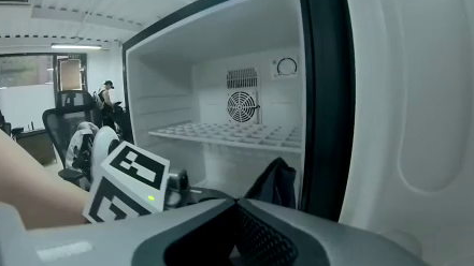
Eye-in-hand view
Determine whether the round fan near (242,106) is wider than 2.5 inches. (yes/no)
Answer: yes
